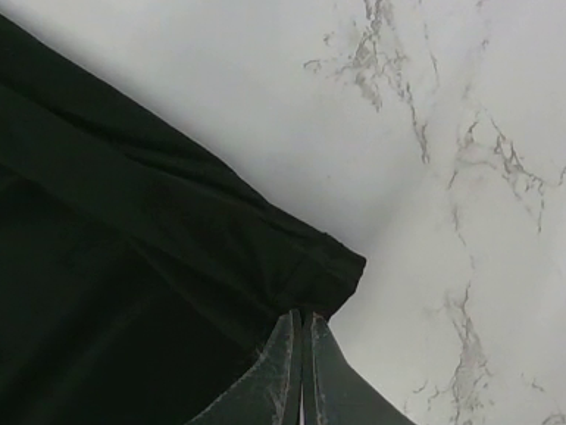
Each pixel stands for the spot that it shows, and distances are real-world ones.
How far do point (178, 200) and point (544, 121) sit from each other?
0.501 ft

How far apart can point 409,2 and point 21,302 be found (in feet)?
0.584

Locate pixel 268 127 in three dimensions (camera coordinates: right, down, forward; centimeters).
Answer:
(-0.5, -3.1, 21.3)

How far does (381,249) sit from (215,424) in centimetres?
15.1

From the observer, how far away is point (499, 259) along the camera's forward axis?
233mm

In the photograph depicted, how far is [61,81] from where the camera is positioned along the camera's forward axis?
0.196 meters

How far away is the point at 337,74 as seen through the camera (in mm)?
218

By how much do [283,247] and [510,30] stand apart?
0.424 ft

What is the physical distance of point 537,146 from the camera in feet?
0.774

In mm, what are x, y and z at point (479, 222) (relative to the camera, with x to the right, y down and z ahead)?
(80, 4, 231)

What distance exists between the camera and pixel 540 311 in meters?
0.238

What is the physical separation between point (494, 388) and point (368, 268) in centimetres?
7.8

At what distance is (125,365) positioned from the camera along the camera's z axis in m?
0.202

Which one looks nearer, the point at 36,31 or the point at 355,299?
the point at 36,31

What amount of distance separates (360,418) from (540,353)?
189mm

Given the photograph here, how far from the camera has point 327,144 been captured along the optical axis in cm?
21.7

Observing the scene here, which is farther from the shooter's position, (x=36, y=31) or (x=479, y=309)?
(x=479, y=309)

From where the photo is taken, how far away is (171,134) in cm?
20.2

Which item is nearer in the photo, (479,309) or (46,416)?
(46,416)

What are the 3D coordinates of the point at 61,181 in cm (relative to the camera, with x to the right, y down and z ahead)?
(-7.4, -1.0, 19.7)

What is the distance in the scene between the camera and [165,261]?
20.4 cm
